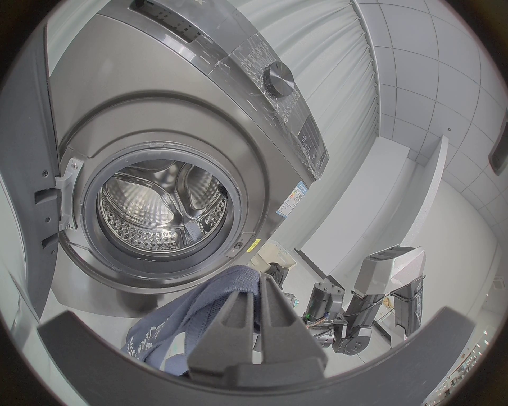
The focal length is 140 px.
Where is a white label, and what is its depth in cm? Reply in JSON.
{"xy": [299, 192], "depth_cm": 38.2}
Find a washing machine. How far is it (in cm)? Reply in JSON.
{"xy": [189, 146], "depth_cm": 18.2}
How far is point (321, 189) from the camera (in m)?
1.590
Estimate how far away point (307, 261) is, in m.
2.262
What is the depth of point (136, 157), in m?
0.145
